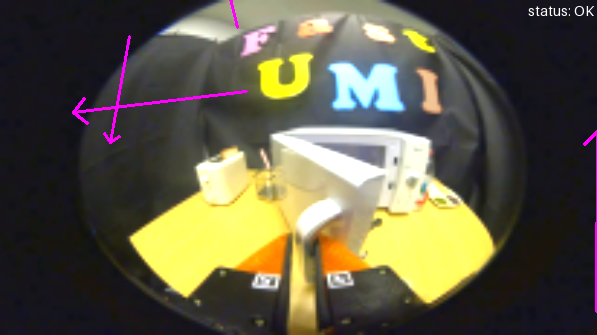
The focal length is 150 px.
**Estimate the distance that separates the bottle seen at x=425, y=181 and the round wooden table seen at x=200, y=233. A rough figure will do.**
About 25in.

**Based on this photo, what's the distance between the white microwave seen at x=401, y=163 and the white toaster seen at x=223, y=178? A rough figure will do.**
About 20in.

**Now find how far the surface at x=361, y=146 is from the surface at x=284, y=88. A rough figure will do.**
About 23in.

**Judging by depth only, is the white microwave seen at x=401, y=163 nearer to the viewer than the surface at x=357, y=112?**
Yes.

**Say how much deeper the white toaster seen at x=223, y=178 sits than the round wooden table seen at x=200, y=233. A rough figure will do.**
About 5in.

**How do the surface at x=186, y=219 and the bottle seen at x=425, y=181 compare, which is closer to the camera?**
The bottle seen at x=425, y=181.

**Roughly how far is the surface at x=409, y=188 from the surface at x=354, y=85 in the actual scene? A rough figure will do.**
About 22in.

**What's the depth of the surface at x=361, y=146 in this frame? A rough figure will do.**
About 14in.

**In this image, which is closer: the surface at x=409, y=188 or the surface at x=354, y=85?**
The surface at x=409, y=188.

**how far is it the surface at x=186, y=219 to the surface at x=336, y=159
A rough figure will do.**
About 21in.

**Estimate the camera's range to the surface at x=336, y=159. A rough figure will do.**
About 5in.

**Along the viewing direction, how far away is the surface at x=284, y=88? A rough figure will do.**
About 26in.

